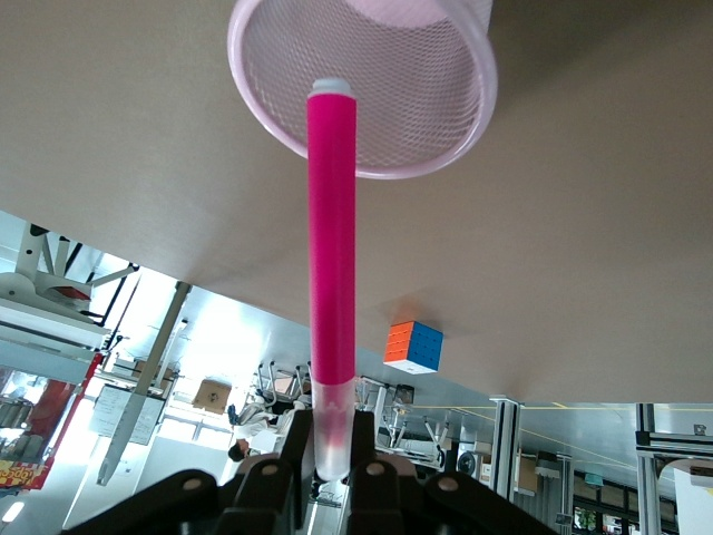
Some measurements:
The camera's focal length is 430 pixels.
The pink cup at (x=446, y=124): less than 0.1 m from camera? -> Nope
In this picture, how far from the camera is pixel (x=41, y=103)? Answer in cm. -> ~33.3 cm
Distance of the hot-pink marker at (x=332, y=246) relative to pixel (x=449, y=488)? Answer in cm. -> ~7.1 cm
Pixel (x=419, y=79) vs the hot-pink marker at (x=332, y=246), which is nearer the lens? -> The hot-pink marker at (x=332, y=246)
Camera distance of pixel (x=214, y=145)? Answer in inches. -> ~13.3 in
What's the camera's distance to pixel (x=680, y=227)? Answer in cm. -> ~31.5 cm
